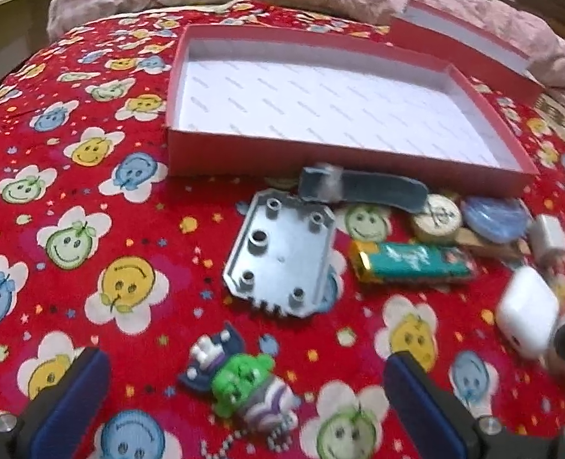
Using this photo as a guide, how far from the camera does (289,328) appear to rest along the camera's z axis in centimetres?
14.7

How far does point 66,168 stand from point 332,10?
0.766 meters

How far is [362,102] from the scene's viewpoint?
275 mm

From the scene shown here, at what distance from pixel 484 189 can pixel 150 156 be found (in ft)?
0.767

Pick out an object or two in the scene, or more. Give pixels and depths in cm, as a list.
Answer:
- knobbly rubber keychain (244, 384): 11.4 cm

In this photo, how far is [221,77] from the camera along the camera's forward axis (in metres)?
0.262

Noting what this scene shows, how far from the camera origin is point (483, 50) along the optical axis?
1.724 ft

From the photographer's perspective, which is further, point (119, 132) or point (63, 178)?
point (119, 132)

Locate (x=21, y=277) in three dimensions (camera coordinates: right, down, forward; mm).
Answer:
(-129, 22, 132)

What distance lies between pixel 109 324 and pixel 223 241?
0.069 meters

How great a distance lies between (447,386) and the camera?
140mm

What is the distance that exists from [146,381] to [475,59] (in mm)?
596

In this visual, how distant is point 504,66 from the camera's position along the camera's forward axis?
415 mm

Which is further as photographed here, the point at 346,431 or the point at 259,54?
the point at 259,54

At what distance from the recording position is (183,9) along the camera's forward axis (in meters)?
0.514

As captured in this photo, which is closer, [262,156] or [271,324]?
[271,324]

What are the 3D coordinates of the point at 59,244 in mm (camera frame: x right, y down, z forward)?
(-116, 6, 149)

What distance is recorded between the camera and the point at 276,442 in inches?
4.54
